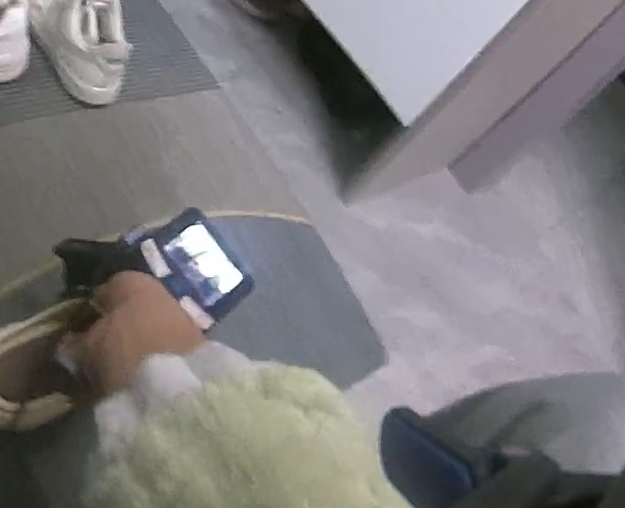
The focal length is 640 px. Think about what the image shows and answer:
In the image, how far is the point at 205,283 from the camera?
473 mm

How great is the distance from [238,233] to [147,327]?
44.3 centimetres

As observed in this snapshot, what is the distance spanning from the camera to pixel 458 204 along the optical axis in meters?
1.162

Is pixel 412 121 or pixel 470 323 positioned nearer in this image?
pixel 412 121

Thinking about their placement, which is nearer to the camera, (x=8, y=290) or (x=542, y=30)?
(x=8, y=290)

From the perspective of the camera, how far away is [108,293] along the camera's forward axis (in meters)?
0.429

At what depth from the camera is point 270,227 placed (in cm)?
85.8

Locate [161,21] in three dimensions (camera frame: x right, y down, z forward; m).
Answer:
(-0.235, -0.383, 0.964)

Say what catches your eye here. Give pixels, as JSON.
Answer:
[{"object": "pale green fleecy sleeve", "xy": [249, 467]}]

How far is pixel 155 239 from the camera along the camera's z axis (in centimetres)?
46.3

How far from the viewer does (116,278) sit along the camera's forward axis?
43.7cm

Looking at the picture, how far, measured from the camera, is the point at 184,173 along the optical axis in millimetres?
825

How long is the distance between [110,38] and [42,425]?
1.648ft

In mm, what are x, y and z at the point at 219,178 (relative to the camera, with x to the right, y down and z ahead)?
(-126, -103, 855)

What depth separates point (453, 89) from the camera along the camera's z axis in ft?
2.634

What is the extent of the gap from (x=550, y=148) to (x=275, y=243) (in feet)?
3.310

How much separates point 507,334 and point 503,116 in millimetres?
381

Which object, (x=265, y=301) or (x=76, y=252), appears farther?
(x=265, y=301)
